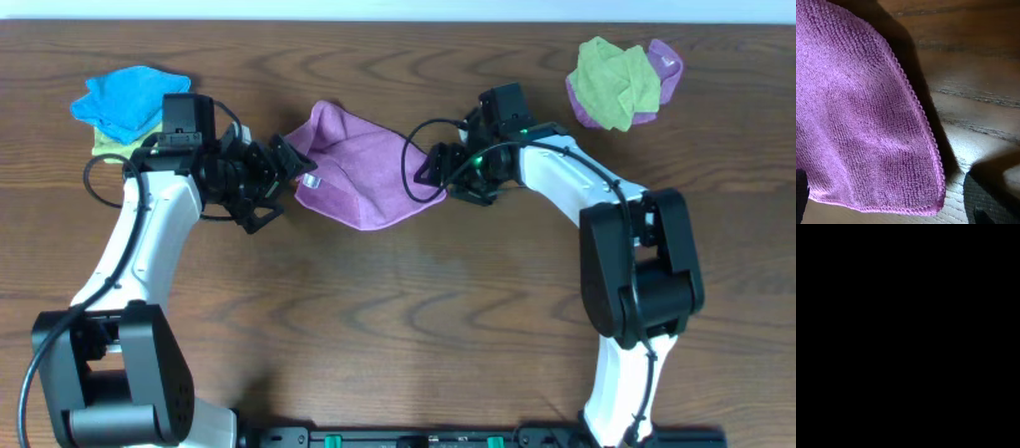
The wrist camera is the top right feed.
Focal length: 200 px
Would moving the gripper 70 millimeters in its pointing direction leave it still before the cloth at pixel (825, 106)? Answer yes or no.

No.

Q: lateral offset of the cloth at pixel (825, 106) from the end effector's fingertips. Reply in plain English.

Roughly 41 millimeters left for the cloth at pixel (825, 106).

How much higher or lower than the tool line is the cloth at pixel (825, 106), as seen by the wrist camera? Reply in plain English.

Move 17 millimeters up.

